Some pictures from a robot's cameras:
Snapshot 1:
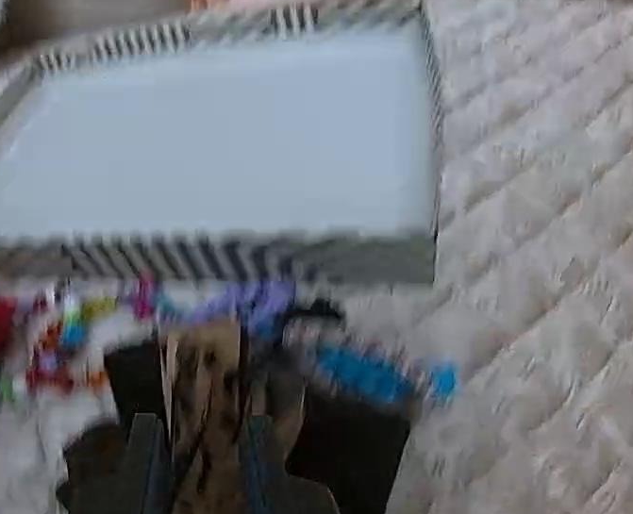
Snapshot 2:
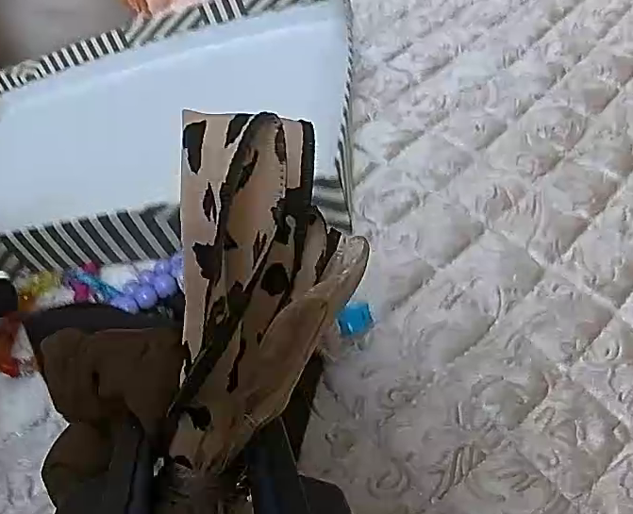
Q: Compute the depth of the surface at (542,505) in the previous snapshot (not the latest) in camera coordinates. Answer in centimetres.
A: 18
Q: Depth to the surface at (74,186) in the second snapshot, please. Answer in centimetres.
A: 35
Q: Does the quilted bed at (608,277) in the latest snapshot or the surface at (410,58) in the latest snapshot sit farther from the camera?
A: surface at (410,58) in the latest snapshot
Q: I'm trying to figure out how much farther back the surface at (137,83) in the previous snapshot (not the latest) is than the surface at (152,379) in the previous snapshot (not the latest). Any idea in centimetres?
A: 25
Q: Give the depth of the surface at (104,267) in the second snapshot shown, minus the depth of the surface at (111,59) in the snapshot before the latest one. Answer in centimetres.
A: -15
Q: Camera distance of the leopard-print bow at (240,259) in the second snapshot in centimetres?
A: 11
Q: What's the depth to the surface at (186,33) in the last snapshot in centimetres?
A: 42
